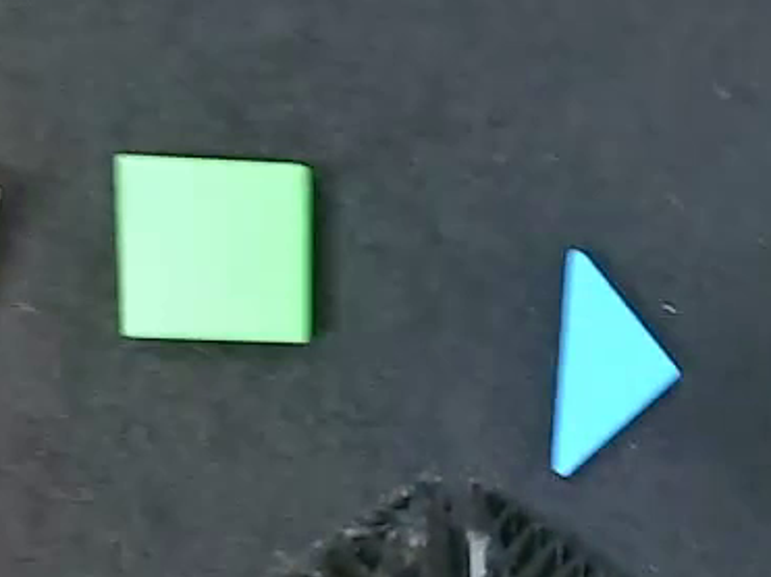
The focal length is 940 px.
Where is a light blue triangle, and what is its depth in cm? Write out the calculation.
Location: (605, 366)
Edges: (557, 362), (680, 370)
Apparent size = √((680 − 557)² + (370 − 362)²) = 123 px
True size ≈ 2.7 cm
Depth = focal length × true size ÷ apparent size = 940 × 2.7 ÷ 123 = 20.6 cm
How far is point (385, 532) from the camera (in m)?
0.117
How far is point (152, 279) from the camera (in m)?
0.188
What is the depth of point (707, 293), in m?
0.214
